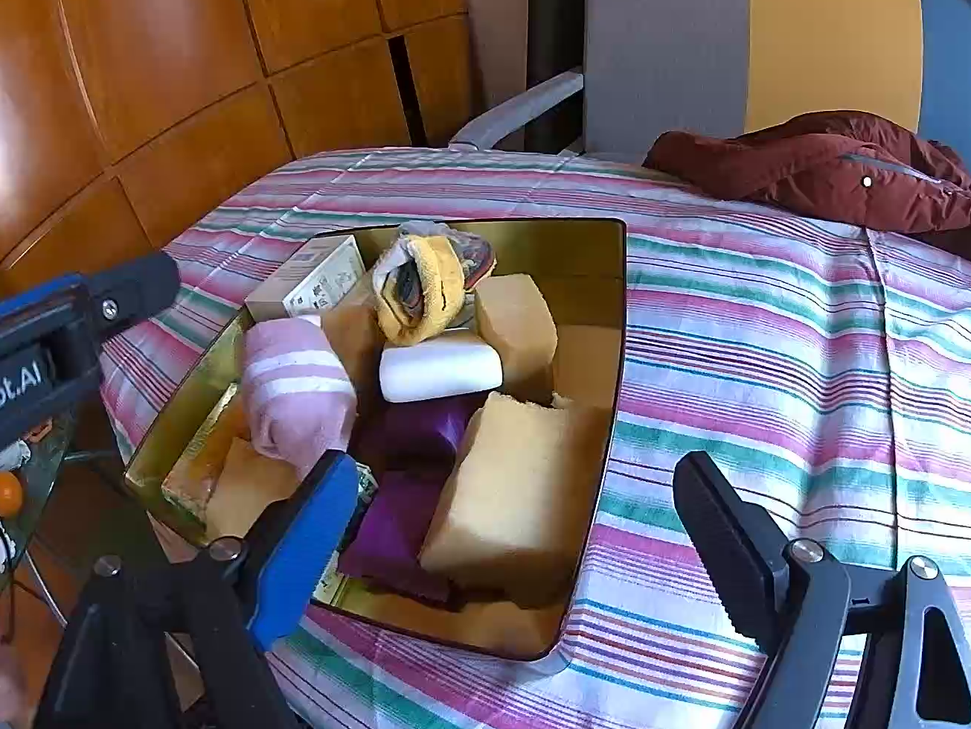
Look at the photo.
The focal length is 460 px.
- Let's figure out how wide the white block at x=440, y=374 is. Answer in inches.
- I'd put it at 1.1 in.
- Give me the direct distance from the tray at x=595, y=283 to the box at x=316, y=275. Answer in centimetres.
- Around 21.1 cm.
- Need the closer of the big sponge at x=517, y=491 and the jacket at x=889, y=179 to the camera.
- Looks like the big sponge.
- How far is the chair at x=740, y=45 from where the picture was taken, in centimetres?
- The camera is 71.1 cm from the chair at x=740, y=45.
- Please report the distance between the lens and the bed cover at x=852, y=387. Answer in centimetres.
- It's about 23.2 cm away.
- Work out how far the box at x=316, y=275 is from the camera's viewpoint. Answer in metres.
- I'd estimate 0.322 m.
